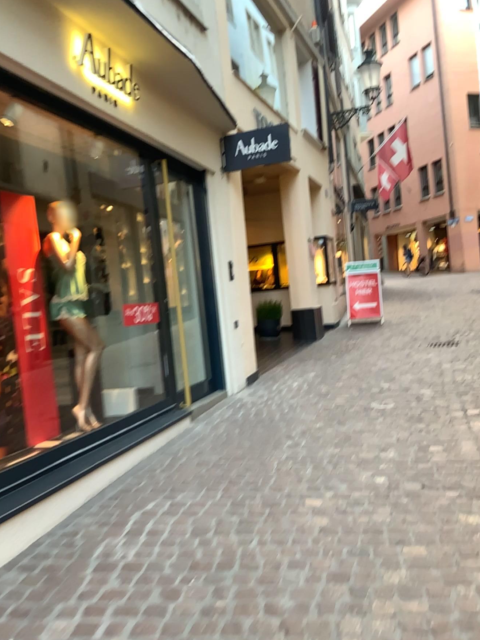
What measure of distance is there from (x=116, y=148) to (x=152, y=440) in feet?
7.48

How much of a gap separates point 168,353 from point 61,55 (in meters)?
2.43

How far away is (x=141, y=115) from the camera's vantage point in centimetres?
440

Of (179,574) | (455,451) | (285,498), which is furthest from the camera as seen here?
(455,451)

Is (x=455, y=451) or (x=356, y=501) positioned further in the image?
(x=455, y=451)

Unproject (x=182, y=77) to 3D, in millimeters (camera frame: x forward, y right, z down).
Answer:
(4609, -458, -1916)

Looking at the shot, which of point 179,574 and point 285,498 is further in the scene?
point 285,498

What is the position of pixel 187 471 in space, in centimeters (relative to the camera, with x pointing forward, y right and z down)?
(377, -34, 97)

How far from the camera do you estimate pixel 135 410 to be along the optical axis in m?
4.67

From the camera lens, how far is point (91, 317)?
14.9ft

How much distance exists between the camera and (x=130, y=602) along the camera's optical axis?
233 centimetres

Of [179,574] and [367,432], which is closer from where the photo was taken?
[179,574]

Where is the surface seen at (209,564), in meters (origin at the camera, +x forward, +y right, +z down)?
(2.59, -0.13, 1.08)

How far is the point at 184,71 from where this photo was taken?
179 inches

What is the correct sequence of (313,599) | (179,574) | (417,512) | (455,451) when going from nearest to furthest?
(313,599) → (179,574) → (417,512) → (455,451)

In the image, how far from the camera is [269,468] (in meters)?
3.73

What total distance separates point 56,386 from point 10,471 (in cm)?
136

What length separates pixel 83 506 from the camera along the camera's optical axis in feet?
10.7

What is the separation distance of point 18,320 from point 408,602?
3057mm

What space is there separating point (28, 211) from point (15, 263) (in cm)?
40

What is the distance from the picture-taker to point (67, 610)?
2301 mm

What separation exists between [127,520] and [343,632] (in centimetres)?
140

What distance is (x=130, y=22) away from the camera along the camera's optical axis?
12.1 ft
